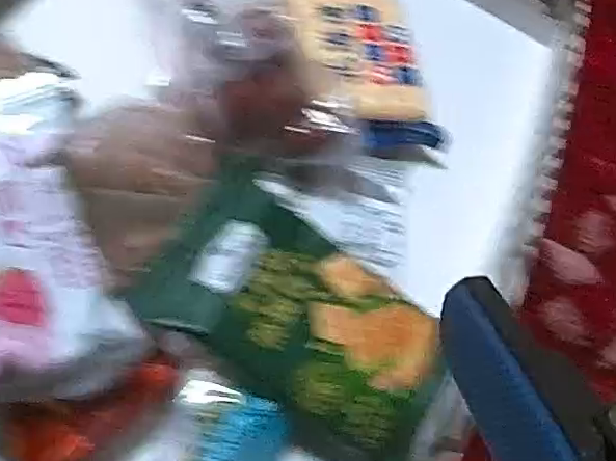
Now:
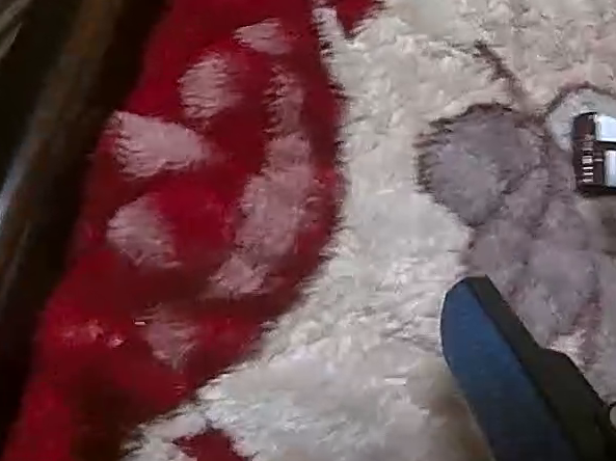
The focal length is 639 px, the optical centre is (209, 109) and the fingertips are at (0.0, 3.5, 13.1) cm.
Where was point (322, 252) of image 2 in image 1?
out of view
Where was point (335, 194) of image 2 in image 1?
out of view
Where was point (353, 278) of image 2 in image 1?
out of view
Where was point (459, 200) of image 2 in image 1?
out of view
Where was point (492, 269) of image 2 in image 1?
out of view
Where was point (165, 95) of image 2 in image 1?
[566, 231]
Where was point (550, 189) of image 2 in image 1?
out of view
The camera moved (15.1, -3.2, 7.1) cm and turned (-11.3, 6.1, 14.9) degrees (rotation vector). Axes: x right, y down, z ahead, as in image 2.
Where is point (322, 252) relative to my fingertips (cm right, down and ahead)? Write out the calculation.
Match in image 1: out of view, so can't triangulate
Depth by eye ≈ 16.7 cm
Right of the camera ≈ 3.0 cm
Down from the camera ≈ 3.9 cm
Offset = (right, down, depth) − fingertips = (3.0, 3.9, 16.7) − (0.0, 3.5, 13.1) = (3.0, 0.4, 3.6) cm
Would closing now pinch that exact spot? no
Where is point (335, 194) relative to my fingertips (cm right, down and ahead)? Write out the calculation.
Match in image 1: out of view, so can't triangulate
Depth by eye ≈ 17.7 cm
Right of the camera = (x − centre x) × depth / focal length = (335 − 209) × 17.7 / 639 = 3.5 cm
Down from the camera = (y − centre y) × depth / focal length = (194 − 109) × 17.7 / 639 = 2.4 cm
Offset = (right, down, depth) − fingertips = (3.5, 2.4, 17.7) − (0.0, 3.5, 13.1) = (3.5, -1.1, 4.6) cm
Would closing now pinch that exact spot? no
